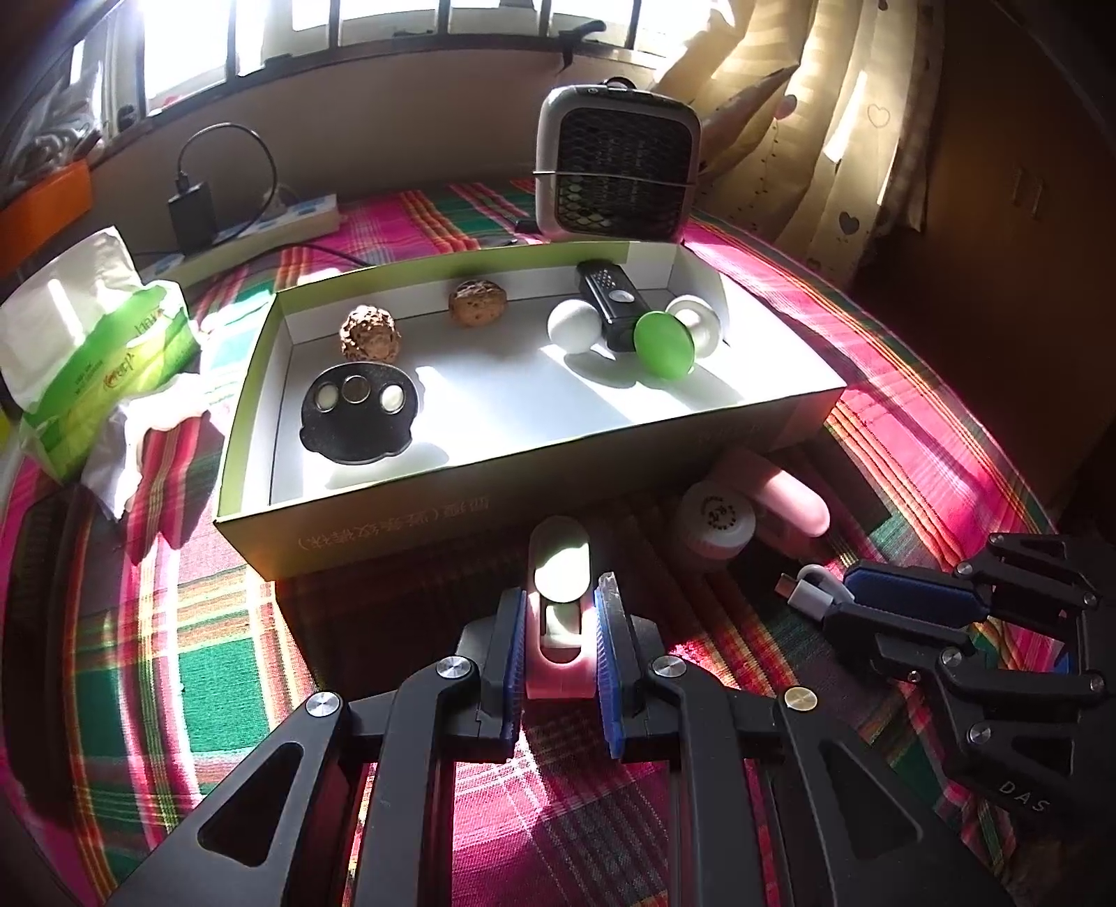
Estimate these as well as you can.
Working right-to-left across the frame, which of the black disc and the green-and-white spool gets handled last, the green-and-white spool or the black disc?
Answer: the black disc
To shift a digital zoom from framing the black disc to framing the white ball, which horizontal direction must the view pan in the image, left or right?
Answer: right
